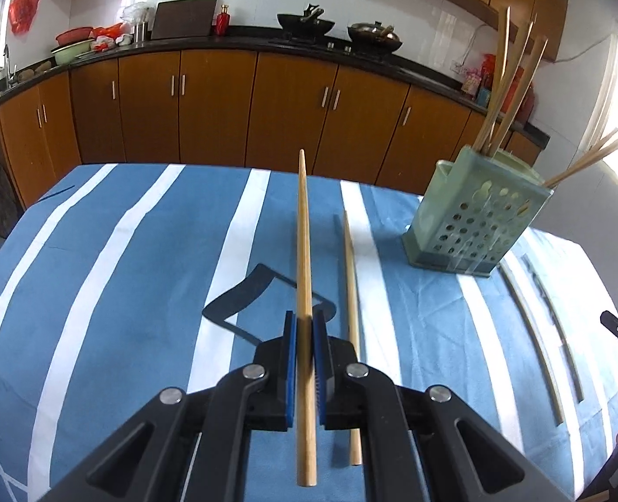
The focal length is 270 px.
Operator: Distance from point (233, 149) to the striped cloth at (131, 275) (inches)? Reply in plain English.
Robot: Straight-line distance, the striped cloth at (131, 275) to point (233, 149): 50.3 inches.
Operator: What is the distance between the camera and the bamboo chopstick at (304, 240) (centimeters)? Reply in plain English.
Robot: Along the camera's viewing axis, the bamboo chopstick at (304, 240) is 16.0 centimeters out.
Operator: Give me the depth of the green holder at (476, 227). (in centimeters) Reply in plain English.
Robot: From the viewpoint of this photo, the green holder at (476, 227) is 23.8 centimeters away.
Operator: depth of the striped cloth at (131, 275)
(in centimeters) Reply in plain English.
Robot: The striped cloth at (131, 275) sits 20.7 centimeters from the camera.
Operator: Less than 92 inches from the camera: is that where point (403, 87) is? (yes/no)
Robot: Yes
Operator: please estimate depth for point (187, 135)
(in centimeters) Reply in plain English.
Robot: The distance from the camera to point (187, 135) is 123.0 centimeters.
